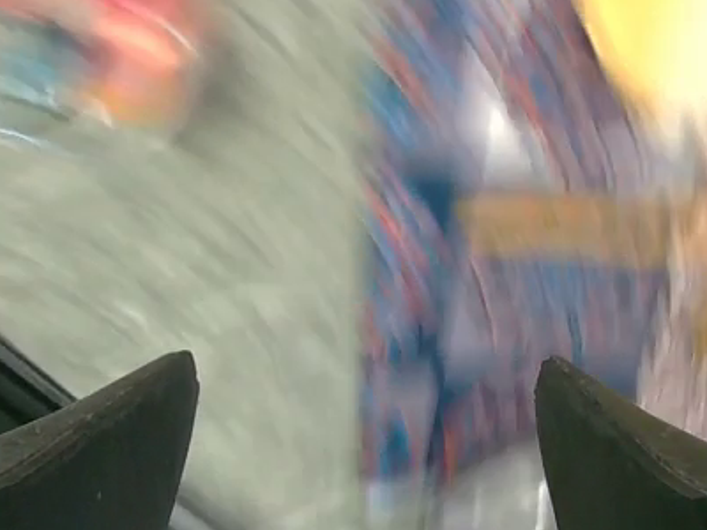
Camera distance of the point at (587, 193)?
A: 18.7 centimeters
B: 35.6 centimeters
B
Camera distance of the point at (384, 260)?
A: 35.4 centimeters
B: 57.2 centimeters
A
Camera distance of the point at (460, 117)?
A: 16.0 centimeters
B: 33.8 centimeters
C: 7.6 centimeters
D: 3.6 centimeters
B
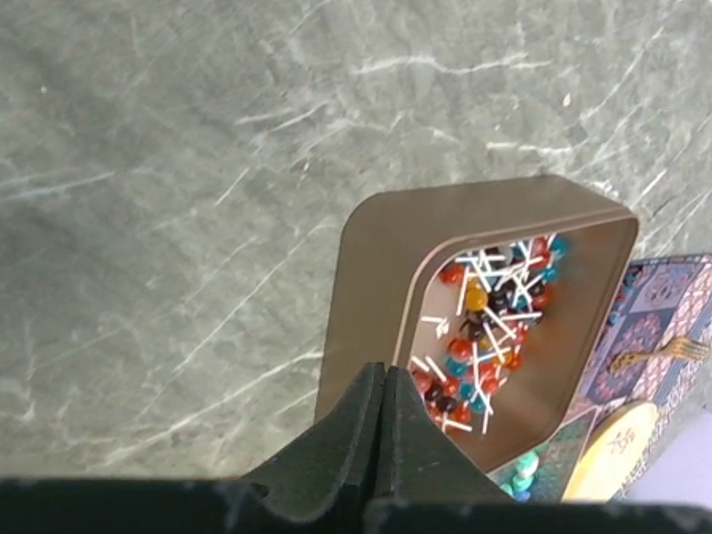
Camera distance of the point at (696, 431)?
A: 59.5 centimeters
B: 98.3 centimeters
B
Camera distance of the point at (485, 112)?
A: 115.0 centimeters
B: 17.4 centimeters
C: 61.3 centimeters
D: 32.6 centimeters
D
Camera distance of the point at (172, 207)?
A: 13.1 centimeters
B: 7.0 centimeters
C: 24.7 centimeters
C
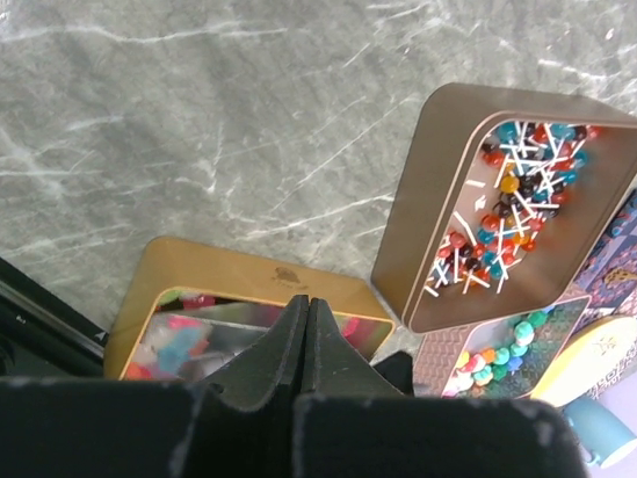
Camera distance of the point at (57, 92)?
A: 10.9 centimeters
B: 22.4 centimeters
B
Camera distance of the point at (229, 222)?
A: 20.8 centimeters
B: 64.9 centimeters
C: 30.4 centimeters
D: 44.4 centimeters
C
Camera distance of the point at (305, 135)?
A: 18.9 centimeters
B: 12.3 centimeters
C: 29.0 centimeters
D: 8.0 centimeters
C
